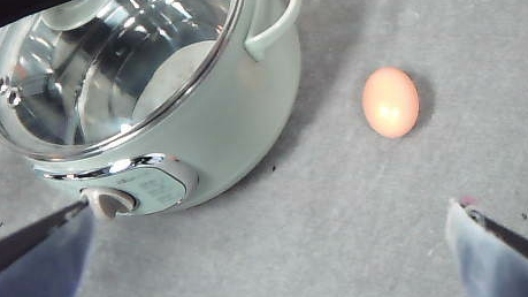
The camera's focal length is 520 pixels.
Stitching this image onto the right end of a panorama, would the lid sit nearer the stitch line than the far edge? yes
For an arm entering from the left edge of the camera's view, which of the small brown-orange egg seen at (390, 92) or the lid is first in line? the lid
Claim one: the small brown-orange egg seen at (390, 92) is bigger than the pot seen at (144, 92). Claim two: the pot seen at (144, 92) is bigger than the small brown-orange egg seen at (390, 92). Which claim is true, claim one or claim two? claim two
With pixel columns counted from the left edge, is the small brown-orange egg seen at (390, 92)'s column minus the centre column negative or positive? positive
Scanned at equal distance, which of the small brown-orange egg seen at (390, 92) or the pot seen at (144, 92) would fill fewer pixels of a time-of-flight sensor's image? the small brown-orange egg
